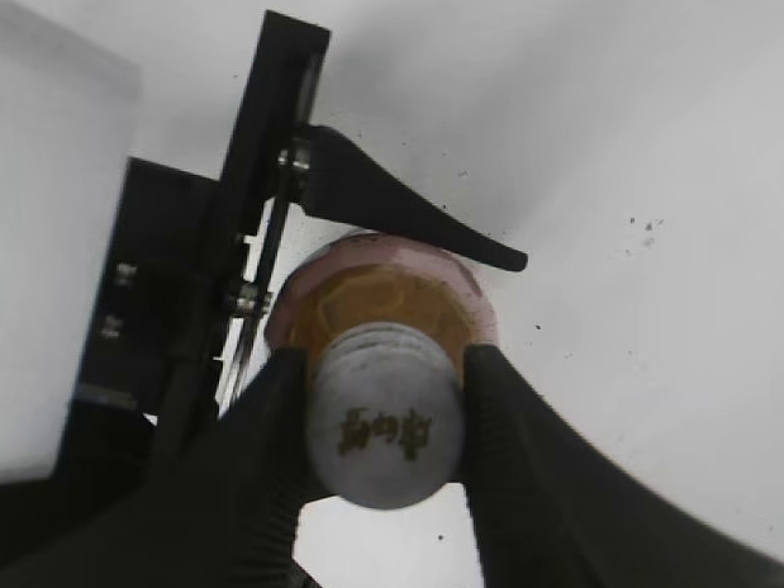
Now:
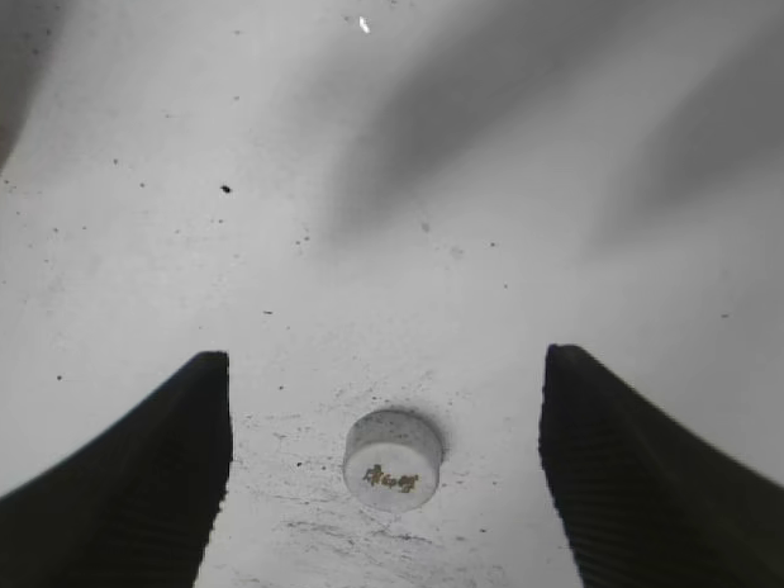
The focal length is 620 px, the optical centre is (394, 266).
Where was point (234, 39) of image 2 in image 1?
[565, 235]
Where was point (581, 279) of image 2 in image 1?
[705, 351]
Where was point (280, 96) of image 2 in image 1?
[579, 259]
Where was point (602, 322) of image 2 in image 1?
[714, 375]
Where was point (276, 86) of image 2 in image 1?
[578, 255]
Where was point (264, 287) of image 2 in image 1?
[549, 354]
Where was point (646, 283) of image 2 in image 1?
[733, 353]
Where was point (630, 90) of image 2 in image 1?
[724, 265]
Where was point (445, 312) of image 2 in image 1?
[639, 369]
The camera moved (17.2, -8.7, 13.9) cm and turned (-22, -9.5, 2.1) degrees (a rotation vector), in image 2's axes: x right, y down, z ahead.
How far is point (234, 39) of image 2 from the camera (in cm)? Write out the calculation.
In image 1: (565, 235)
Lens distortion: small
Without the rotation = (565, 235) rotated by (22, 9.5, -2.1) degrees = (703, -43)
Parallax in x = 703 - 234 = 469 px
Pixels from centre = 703 - 394 = 309 px
Depth = (focal length · move right - pixels from centre · move ahead) / parallax = (620 · 17.2 - 309 · 13.9) / 469 = (10664 - 4295.1) / 469 = 6368.9 / 469 = 13.6 cm
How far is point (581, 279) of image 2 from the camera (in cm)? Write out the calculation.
In image 1: (705, 351)
Lens distortion: small
Without the rotation = (705, 351) rotated by (22, 9.5, -2.1) degrees = (857, 89)
Parallax in x = 857 - 581 = 276 px
Pixels from centre = 857 - 394 = 463 px
Depth = (focal length · move right - pixels from centre · move ahead) / parallax = (620 · 17.2 - 463 · 13.9) / 276 = (10664 - 6435.7) / 276 = 4228.3 / 276 = 15.3 cm
